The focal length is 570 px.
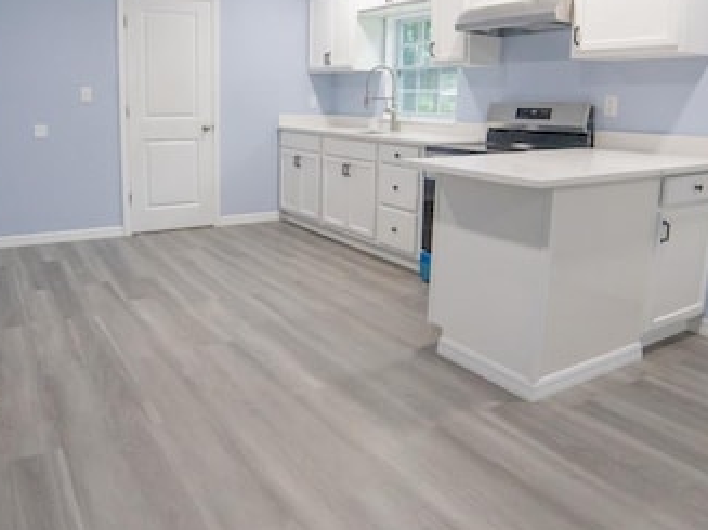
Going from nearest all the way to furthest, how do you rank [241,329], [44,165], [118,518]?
[118,518]
[241,329]
[44,165]

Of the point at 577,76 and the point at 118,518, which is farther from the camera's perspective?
the point at 577,76

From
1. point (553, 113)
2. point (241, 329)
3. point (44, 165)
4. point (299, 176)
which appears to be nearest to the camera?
point (241, 329)

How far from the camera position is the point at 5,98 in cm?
390

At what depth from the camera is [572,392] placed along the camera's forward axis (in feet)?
8.42

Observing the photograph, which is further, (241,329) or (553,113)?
(553,113)

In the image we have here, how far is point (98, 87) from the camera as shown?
4.27 metres

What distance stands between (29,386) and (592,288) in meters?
2.36

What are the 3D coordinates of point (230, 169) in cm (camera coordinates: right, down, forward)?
(-116, -89, 509)

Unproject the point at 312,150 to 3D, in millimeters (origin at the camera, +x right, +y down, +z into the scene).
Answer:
(-373, -996, 4785)

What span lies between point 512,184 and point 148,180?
3.44 meters

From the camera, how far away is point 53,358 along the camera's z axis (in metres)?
2.55

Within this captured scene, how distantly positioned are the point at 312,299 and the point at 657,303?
1724 millimetres

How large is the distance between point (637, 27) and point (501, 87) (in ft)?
3.58

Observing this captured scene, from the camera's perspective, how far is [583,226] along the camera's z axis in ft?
7.82

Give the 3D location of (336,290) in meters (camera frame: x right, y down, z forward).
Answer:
(-0.13, 0.14, 3.61)

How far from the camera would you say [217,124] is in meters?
4.90

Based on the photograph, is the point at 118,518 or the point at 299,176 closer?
the point at 118,518

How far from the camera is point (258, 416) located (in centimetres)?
223

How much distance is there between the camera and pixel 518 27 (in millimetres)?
3387

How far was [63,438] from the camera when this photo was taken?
2.01 metres

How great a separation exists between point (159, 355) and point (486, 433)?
4.73 ft

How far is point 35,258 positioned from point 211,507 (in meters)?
3.04
